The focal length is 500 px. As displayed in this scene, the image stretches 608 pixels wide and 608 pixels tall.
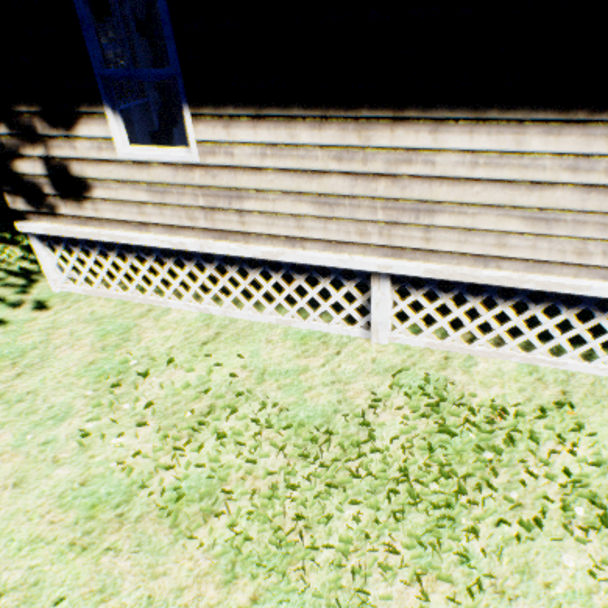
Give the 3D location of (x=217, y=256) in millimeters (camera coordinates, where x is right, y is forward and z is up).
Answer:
(-1046, 6271, 536)

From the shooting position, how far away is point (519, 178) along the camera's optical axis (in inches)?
175

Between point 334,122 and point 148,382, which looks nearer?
point 334,122

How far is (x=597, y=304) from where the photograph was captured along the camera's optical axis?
4780mm

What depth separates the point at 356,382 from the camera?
5.27m

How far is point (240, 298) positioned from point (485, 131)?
341cm

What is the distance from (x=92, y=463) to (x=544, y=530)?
3950 millimetres

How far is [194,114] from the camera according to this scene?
5366 mm

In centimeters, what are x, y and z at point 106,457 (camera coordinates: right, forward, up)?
(-186, 460, -146)

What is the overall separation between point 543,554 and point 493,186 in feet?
10.1

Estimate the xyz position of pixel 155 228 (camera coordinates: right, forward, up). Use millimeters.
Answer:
(-1792, 6297, 866)

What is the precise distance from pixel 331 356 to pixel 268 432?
53.4 inches

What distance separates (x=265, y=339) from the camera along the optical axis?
6134 mm

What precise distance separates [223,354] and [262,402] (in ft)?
3.56

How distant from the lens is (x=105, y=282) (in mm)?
7796

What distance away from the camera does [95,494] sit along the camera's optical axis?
4218 millimetres

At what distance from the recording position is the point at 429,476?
4.00 meters

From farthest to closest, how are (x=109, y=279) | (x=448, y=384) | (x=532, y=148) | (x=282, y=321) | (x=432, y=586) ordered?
1. (x=109, y=279)
2. (x=282, y=321)
3. (x=448, y=384)
4. (x=532, y=148)
5. (x=432, y=586)

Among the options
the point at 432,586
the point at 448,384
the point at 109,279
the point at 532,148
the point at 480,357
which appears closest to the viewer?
the point at 432,586

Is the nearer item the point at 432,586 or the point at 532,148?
the point at 432,586

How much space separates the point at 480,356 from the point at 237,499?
10.2 feet

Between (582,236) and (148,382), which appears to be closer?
(582,236)

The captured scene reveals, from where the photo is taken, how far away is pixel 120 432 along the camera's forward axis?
4803 millimetres
